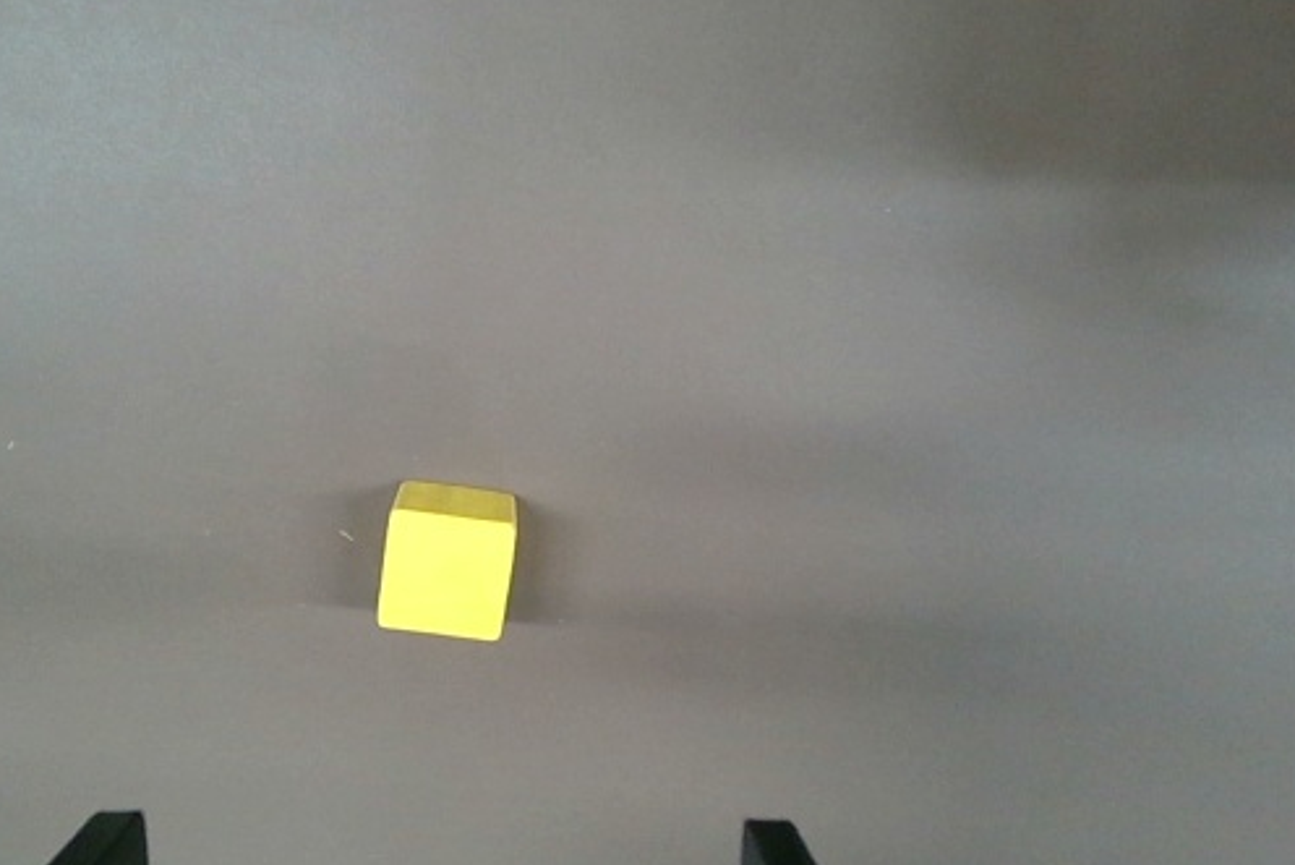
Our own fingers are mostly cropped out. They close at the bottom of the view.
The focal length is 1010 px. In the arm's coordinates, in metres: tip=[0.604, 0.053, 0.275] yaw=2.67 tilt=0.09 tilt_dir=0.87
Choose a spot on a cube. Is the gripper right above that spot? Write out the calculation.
Cube: at (450, 560)
Spot straight below the gripper: (500, 499)
Gap right in the picture ≈ -0.020 m
Gap up in the picture ≈ -0.019 m
Picture right, in the arm's axes = (cos(yaw), sin(yaw)) = (cos(2.67), sin(2.67)) = (-0.891, 0.454)
Picture up, in the arm's axes = (-sin(yaw), cos(yaw)) = (-0.454, -0.891)
Move = gap right · picture right + gap up · picture up = -0.020 · (-0.891, 0.454) + (-0.019) · (-0.454, -0.891) = (0.026, 0.008) m
New position = tip + move = (0.604, 0.053) + (0.026, 0.008) = (0.630, 0.061) m
Length of the move = √(0.026² + 0.008²) = 0.027 m
Lined up (within 0.02 m)? 0.027 ≥ 0.02, so no
